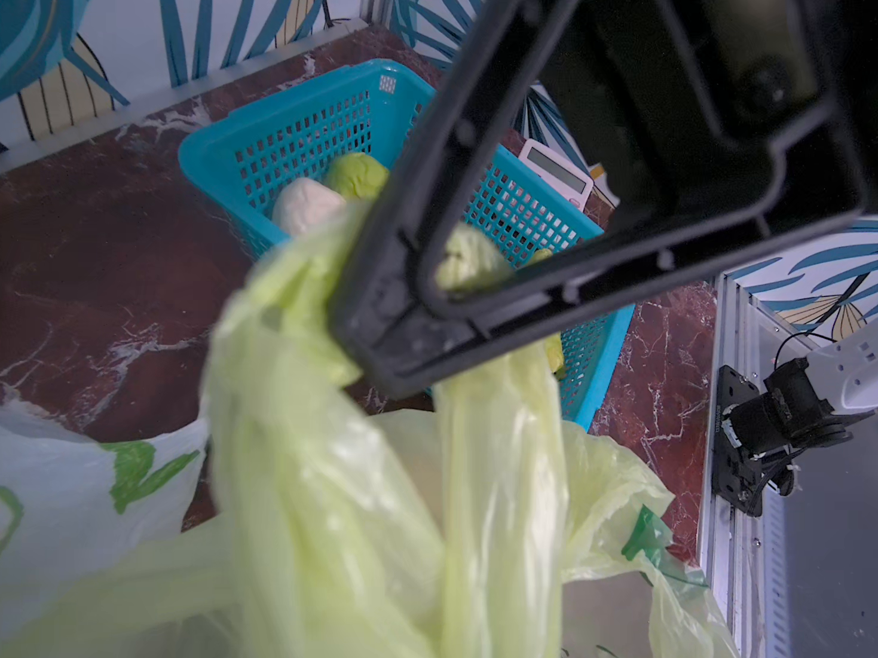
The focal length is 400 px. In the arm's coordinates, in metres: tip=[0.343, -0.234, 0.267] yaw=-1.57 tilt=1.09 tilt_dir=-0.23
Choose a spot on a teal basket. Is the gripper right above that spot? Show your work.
Teal basket: at (353, 109)
Where the gripper would land: (356, 611)
Offset right in the picture: about -0.090 m
Offset up in the picture: about 0.403 m
Picture right, in the arm's axes = (cos(yaw), sin(yaw)) = (cos(-1.57), sin(-1.57)) = (0.001, -1.000)
Picture up, in the arm's axes = (-sin(yaw), cos(yaw)) = (1.000, 0.001)
Move = offset right * picture right + offset up * picture up = -0.090 * (0.001, -1.000) + 0.403 * (1.000, 0.001) = (0.403, 0.090) m
Target = tip + move = (0.343, -0.234) + (0.403, 0.090) = (0.746, -0.144) m
Distance to move = sqrt(0.403^2 + 0.090^2) = 0.413 m
Lined up (within 0.02 m)? 0.413 >= 0.02, so no
